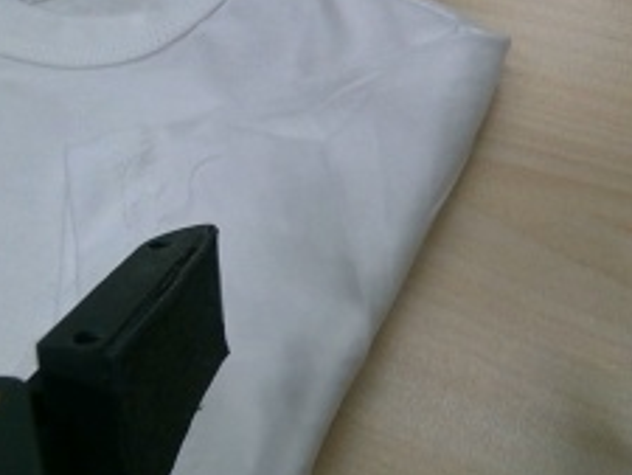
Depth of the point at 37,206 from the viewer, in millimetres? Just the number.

155

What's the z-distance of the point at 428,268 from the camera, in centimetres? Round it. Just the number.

14

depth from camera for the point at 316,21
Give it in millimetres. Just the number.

167

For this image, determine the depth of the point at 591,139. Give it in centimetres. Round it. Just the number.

15

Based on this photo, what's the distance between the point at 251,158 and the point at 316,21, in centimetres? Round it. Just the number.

5

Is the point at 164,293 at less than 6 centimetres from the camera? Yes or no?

no

